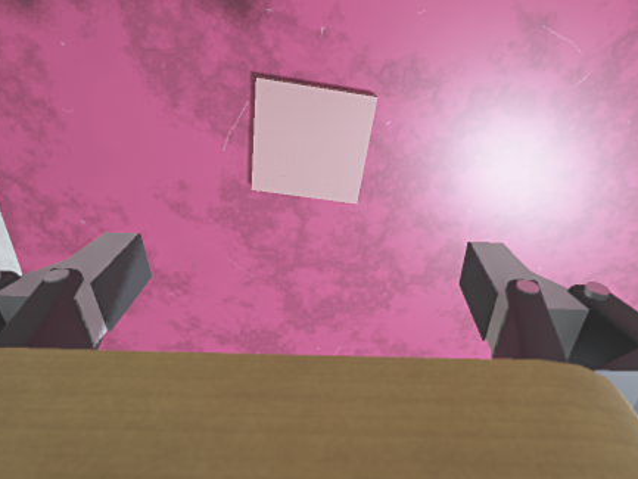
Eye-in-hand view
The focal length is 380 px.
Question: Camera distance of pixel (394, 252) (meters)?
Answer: 0.271 meters

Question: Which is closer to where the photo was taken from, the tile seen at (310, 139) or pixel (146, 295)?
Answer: the tile seen at (310, 139)

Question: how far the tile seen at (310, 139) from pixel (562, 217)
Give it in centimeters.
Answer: 18.0 centimeters

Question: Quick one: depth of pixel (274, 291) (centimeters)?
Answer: 29.4 centimeters

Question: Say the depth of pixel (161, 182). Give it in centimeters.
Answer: 25.0 centimeters

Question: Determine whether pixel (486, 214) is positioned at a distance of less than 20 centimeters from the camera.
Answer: no

